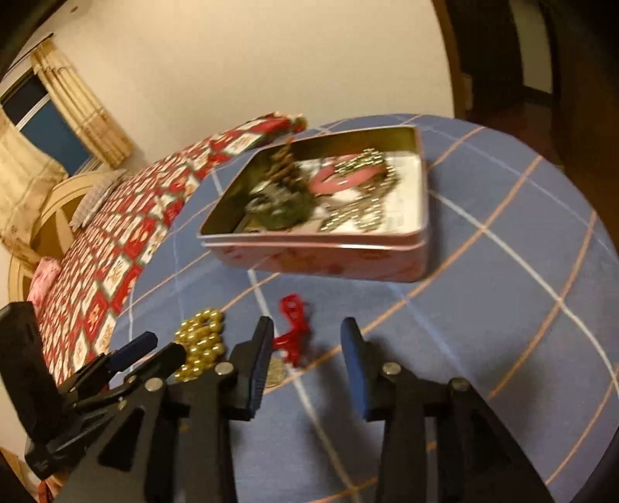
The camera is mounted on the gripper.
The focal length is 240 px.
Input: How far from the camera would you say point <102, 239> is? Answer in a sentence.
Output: Along the camera's viewing axis, point <102, 239> is 629 mm out.
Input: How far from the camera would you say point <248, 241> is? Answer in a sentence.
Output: Along the camera's viewing axis, point <248, 241> is 182 mm out.
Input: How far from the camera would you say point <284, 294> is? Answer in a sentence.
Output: Along the camera's viewing axis, point <284, 294> is 191 mm out.
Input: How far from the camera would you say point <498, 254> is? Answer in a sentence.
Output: Along the camera's viewing axis, point <498, 254> is 132 mm out.
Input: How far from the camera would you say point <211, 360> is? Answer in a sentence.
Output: Along the camera's viewing axis, point <211, 360> is 168 mm out.
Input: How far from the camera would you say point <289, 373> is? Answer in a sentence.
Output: Along the camera's viewing axis, point <289, 373> is 151 mm out.
